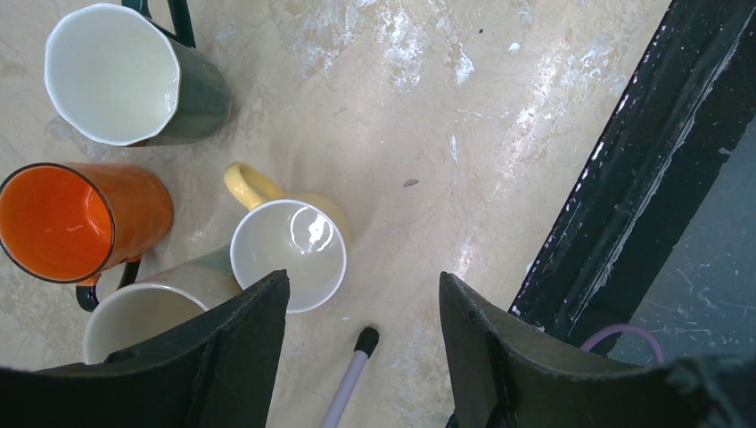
If a cursor moved straight across the picture from left to right, would it pass the dark green mug at x=116, y=76 before the yellow mug at x=288, y=254?

Yes.

If you convert top-origin pixel y to y-up coordinates using y' = height - y, which has the smaller y', the orange mug at x=62, y=218 or the dark green mug at x=116, y=76?

The orange mug.

For someone standing across from the camera and looking straight back at it, is the yellow mug at x=288, y=254 to the right or left of the orange mug at x=62, y=218?

Left.

If this photo were rotated 360 degrees, which side would the orange mug at x=62, y=218 be on, left or right?

Left.

Could the gripper sweep through the whole right half of the photo and hit the dark green mug at x=116, y=76?

No.

